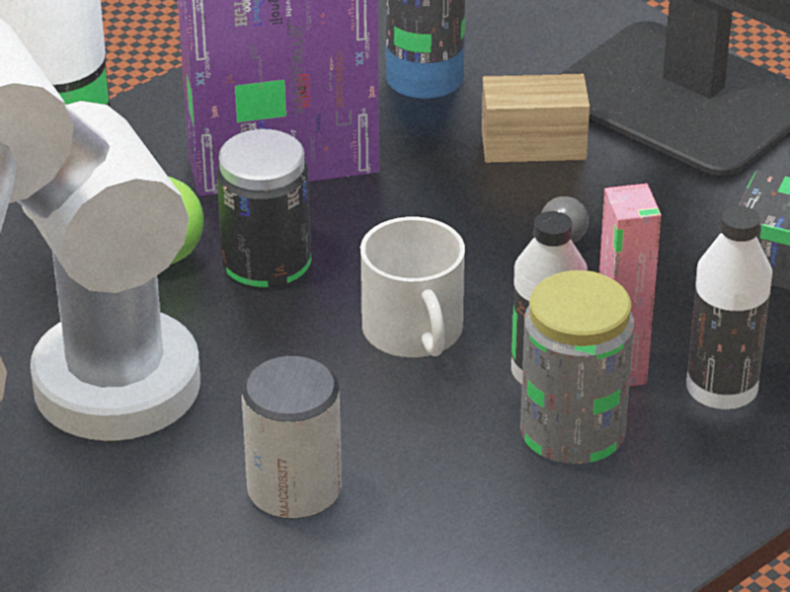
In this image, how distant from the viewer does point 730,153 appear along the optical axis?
7.302 feet

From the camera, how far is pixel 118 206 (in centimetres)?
180.6

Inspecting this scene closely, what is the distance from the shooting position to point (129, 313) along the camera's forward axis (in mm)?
1896

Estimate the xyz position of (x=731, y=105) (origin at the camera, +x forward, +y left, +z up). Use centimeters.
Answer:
(228.6, -31.9, 18.1)

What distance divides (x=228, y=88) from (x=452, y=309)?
0.30 metres

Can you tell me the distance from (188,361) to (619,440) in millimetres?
355

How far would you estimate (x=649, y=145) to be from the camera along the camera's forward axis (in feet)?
7.38

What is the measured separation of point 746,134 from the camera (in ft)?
7.38

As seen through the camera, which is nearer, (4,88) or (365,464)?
(4,88)

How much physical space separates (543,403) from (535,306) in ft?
0.27

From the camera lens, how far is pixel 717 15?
2235mm

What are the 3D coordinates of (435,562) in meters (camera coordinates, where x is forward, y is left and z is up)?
(1.832, -0.031, -0.203)

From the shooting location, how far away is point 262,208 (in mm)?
2029

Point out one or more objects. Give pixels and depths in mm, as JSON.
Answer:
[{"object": "block", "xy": [534, 117], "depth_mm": 2204}, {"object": "jar", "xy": [264, 208], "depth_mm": 2029}]

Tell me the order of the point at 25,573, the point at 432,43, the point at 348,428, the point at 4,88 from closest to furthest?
1. the point at 4,88
2. the point at 25,573
3. the point at 348,428
4. the point at 432,43

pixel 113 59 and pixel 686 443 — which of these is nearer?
pixel 686 443

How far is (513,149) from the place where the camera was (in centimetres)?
222.5

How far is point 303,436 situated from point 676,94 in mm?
665
